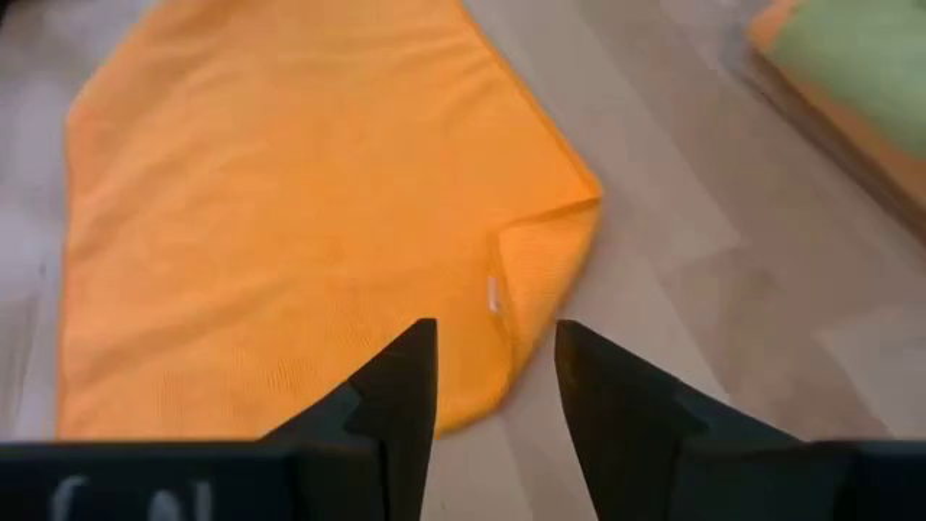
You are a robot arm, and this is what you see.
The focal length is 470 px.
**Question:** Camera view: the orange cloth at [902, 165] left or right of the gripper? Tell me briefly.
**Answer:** Looks like right.

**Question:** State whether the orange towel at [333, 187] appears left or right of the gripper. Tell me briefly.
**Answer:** Left, that's it.

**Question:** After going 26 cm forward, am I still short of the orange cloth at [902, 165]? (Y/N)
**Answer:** N

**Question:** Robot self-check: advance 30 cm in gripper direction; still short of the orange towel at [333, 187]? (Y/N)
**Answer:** N

